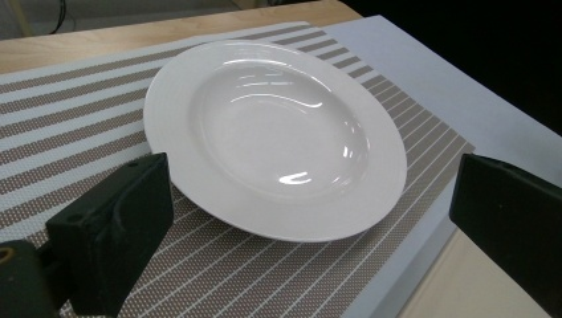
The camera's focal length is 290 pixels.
**Question:** Between the brown-and-white striped placemat located at (65,133) and the white deep plate located at (279,133), what's the distance?
A) 47 cm
B) 28 cm
C) 79 cm
D) 16 cm
**Answer:** D) 16 cm

**Question:** please estimate depth for the brown-and-white striped placemat located at (65,133)
A) 21 cm
B) 38 cm
**Answer:** A) 21 cm

**Question:** Does the white deep plate located at (279,133) appear deeper in the image than the surface at (191,43)?
A) No
B) Yes
**Answer:** A) No

**Question:** Which object has the greater depth, the surface at (428,276) or the surface at (23,15)?
A) the surface at (428,276)
B) the surface at (23,15)
**Answer:** B) the surface at (23,15)

